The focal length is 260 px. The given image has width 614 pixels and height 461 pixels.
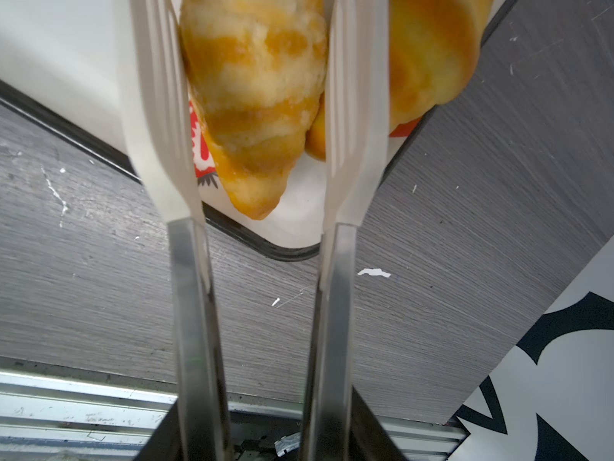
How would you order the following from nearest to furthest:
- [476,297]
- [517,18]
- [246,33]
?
1. [246,33]
2. [517,18]
3. [476,297]

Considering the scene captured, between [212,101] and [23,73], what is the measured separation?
0.283 feet

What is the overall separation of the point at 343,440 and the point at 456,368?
0.359m

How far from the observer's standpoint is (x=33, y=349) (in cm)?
14.9

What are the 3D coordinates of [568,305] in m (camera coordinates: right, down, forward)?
(0.359, 0.098, 0.411)

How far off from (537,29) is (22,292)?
0.371m

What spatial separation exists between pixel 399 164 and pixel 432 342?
20.8 centimetres

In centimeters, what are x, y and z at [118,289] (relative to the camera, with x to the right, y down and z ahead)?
(-12.5, 3.7, 15.5)

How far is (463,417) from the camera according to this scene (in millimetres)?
456

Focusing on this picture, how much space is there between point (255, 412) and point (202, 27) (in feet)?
0.927

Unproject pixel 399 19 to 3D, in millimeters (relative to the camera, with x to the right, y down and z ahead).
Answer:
(38, -82, 115)

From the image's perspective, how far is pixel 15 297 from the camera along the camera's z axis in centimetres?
13.4

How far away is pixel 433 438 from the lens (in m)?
0.406

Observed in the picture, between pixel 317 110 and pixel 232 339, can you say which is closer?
pixel 317 110

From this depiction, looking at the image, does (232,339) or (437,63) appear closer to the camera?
(437,63)

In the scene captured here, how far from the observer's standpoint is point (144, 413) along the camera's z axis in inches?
7.87

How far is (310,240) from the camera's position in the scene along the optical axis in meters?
0.180

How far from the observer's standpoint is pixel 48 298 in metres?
0.141

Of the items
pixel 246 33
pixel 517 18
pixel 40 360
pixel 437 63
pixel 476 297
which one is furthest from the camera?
pixel 476 297

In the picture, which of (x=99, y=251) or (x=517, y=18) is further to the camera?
(x=517, y=18)

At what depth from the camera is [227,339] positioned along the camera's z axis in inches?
8.02

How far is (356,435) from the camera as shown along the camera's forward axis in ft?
0.244

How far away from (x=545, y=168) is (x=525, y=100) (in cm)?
7.3
